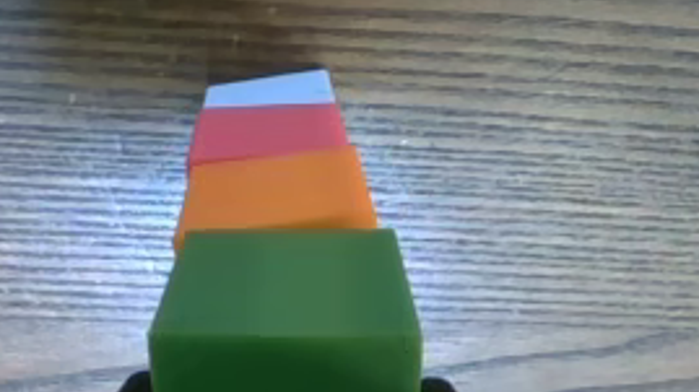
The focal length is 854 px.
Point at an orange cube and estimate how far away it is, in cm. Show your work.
Location: (276, 196)
Edges: (186, 205), (364, 185)
Size in the image = sqrt((364 - 186)**2 + (205 - 185)**2) = 179 px
Actual size ~ 2.4 cm
Depth = focal length * actual size / size in the image = 854 * 2.4 / 179 = 11.5 cm
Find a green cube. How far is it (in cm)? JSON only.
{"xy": [284, 375], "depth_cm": 8.0}
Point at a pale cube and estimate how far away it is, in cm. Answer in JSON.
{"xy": [268, 89], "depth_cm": 17.0}
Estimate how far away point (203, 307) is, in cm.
8.4
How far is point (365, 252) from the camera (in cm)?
9.5
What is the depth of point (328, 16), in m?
0.177
